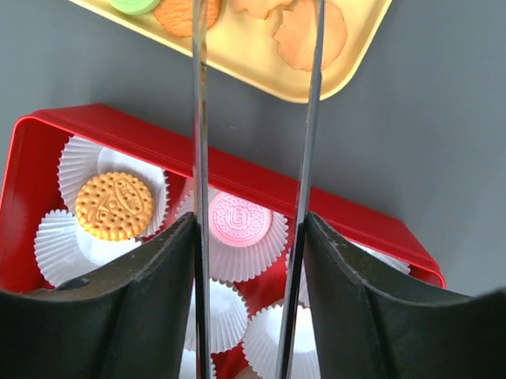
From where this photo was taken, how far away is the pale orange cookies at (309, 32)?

19.7 centimeters

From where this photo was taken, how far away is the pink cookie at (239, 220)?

23.5 centimeters

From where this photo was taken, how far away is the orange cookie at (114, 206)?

22.0 centimeters

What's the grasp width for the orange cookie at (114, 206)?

4.8 centimeters

